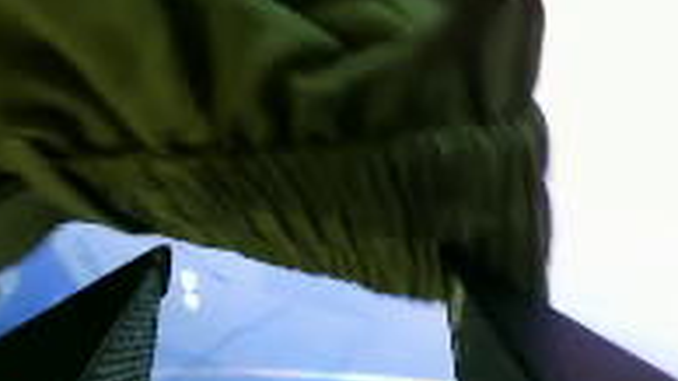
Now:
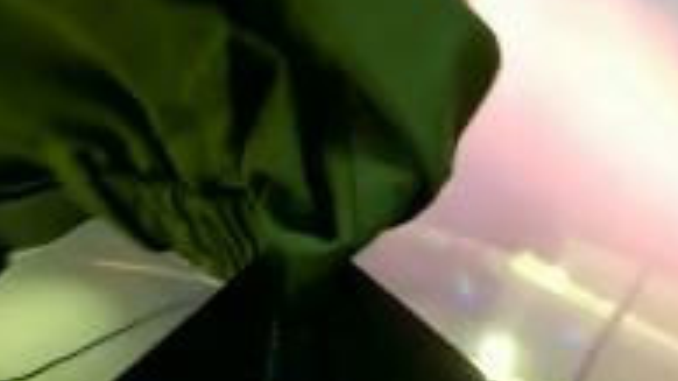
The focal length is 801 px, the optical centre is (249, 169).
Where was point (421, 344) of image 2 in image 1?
on the gripper
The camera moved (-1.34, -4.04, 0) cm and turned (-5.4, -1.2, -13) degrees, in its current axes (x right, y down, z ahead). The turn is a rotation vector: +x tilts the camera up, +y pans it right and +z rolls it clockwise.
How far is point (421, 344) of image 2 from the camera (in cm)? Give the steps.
Same point in image 1: it moves with the camera, so can't triangulate
Depth by eye ≈ 12.4 cm
